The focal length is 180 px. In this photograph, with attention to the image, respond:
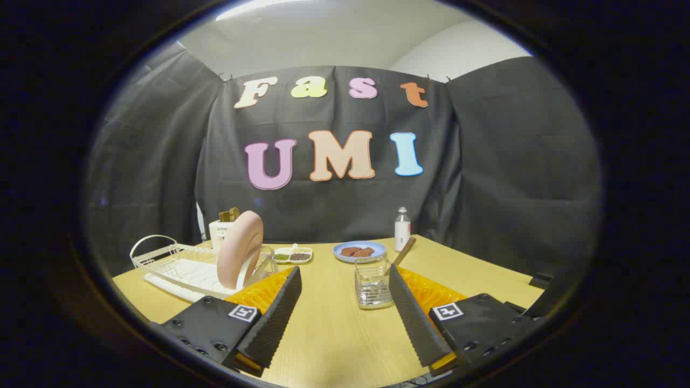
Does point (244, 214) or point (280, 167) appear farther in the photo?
point (280, 167)

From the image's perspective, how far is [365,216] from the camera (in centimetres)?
97.1

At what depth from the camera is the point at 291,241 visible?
94.7 cm

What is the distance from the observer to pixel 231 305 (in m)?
0.062

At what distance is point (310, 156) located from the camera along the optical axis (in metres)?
0.938

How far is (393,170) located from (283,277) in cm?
95.3

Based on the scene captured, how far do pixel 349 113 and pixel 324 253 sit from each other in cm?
90.5

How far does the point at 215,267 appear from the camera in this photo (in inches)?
15.63

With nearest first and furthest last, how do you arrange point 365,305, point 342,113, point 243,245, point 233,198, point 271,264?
1. point 243,245
2. point 365,305
3. point 271,264
4. point 233,198
5. point 342,113

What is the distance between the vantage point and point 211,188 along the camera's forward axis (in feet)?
2.715

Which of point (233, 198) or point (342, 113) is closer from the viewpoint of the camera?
point (233, 198)

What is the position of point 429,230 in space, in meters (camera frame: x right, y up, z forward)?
(0.480, -0.198, 0.962)

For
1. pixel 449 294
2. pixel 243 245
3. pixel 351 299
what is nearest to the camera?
pixel 449 294

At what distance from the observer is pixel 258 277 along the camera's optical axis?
12.30 inches

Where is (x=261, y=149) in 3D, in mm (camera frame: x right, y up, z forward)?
(-513, 346, 896)

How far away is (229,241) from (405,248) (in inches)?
12.37

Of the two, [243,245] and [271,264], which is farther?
[271,264]

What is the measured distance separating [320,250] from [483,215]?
3.107 feet

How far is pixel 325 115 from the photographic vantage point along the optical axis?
0.941 metres

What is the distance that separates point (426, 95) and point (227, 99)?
4.730 feet

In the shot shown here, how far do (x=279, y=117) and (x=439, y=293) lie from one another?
1.152m

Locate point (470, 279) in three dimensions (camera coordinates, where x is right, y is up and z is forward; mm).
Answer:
(334, -249, 354)

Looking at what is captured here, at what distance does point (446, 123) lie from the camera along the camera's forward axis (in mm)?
946
